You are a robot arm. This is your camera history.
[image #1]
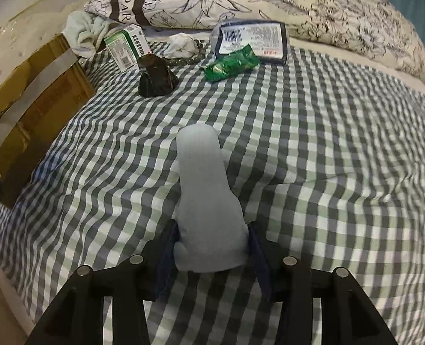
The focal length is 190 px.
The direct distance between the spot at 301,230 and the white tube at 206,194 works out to 7 cm.
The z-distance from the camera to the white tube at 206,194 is 11 cm.
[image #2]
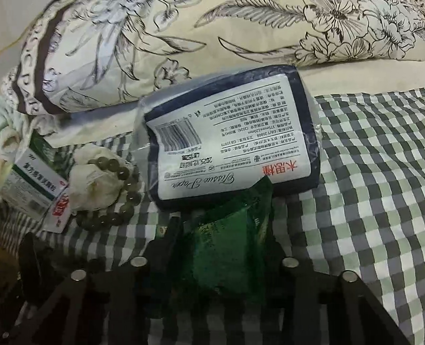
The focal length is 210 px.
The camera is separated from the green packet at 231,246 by 9 cm.
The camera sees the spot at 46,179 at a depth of 19 cm.
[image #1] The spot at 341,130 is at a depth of 16 cm.
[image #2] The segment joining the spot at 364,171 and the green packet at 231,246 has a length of 11 cm.
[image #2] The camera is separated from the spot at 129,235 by 14 cm.
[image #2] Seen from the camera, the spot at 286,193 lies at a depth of 12 cm.
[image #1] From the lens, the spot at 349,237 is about 11 cm away.
